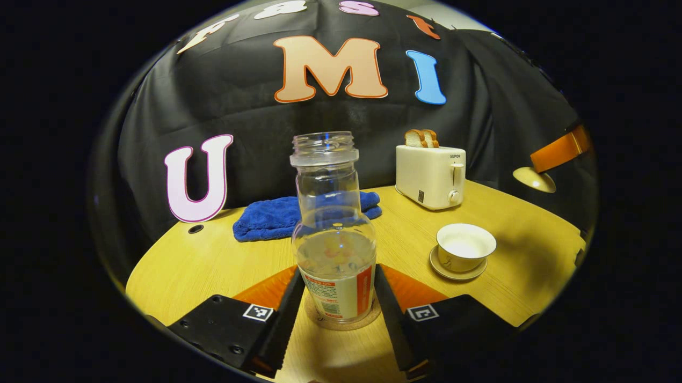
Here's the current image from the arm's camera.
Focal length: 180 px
Say the depth of the white teacup at column 465, row 247. Say it as you would aloud.
eighteen centimetres
Report the depth value at pixel column 416, row 244. Say it as you would aloud.
twenty-six centimetres
camera distance: pixel column 304, row 286 less than pixel column 459, row 283?
yes
From the camera's point of view, is pixel column 429, row 281 more than 30 centimetres away?
no
